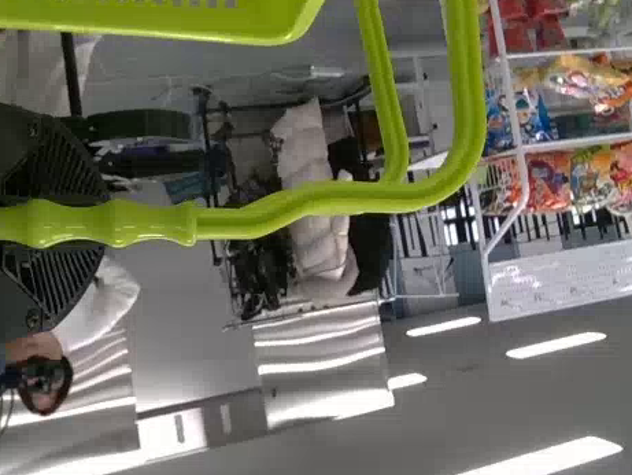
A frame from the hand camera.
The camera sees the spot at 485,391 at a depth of 5296 mm.
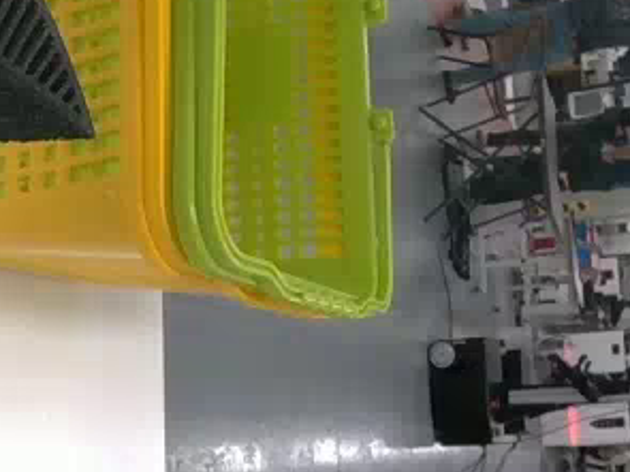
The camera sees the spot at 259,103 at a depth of 615 mm.
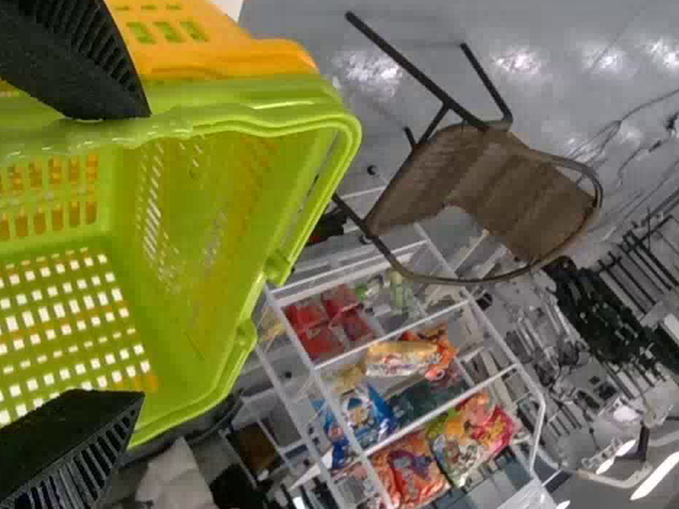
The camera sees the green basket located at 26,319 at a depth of 474 mm.
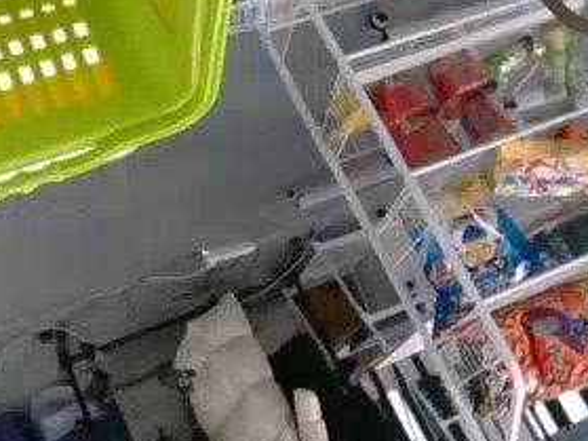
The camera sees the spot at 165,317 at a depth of 3726 mm.
